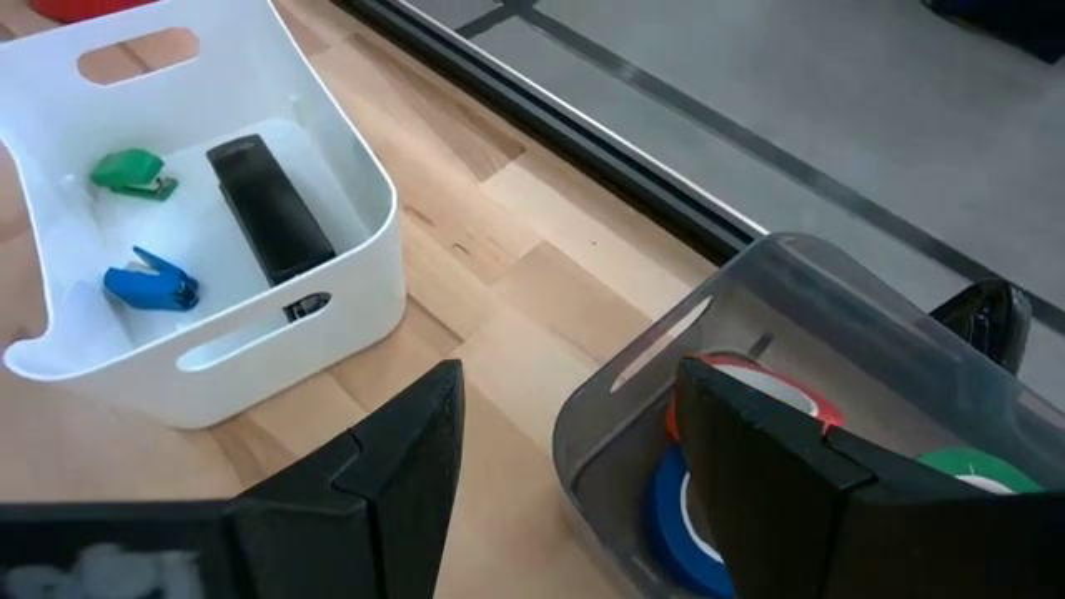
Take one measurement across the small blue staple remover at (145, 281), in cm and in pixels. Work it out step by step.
Physical size ≈ 3.8 cm
Edge pixels: (120, 268), (191, 307)
Size in pixels = √((191 - 120)² + (307 - 268)²) = 81 px
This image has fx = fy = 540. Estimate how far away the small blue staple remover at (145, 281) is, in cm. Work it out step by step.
Distance from the camera = focal length × physical size / size in pixels = 540 × 3.8 / 81 = 25.3 cm
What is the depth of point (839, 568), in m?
0.060
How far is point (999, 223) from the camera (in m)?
1.478
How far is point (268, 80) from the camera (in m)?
0.319
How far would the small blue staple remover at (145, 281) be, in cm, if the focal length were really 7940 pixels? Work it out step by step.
Distance from the camera = focal length × physical size / size in pixels = 7940 × 3.8 / 81 = 372.5 cm
